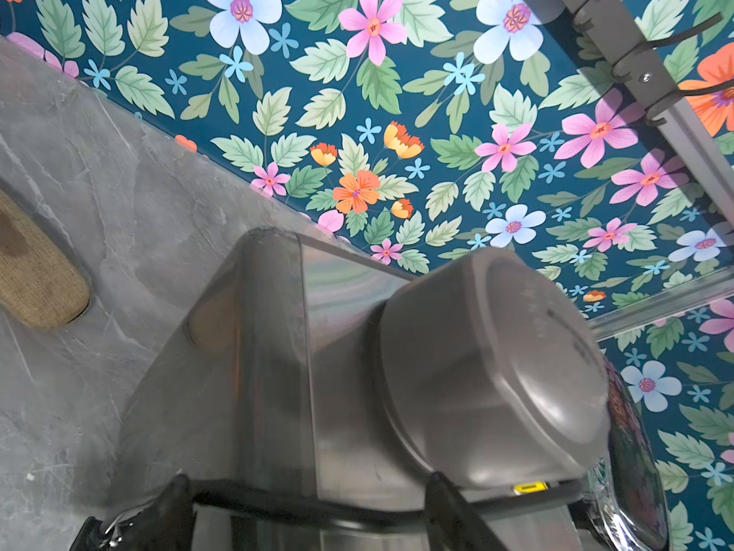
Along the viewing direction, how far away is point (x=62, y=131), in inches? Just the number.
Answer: 14.1
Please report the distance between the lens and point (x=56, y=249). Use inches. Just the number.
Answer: 10.8
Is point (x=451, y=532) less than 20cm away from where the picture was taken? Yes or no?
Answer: yes
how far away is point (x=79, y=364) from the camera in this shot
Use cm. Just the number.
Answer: 27.6
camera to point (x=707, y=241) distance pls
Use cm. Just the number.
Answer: 67.4
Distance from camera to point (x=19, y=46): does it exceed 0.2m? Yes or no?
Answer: yes
